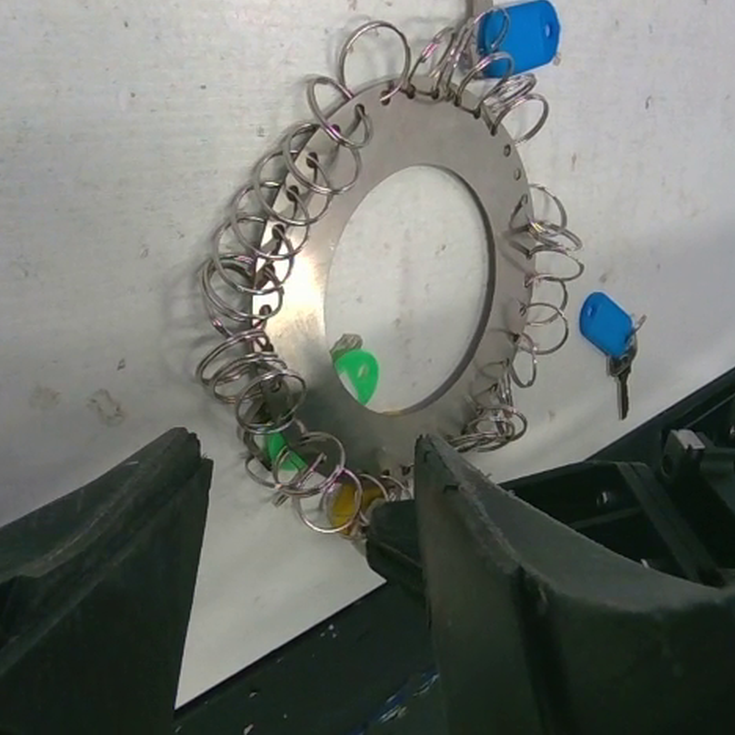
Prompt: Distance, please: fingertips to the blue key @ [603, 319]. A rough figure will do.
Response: 23 centimeters

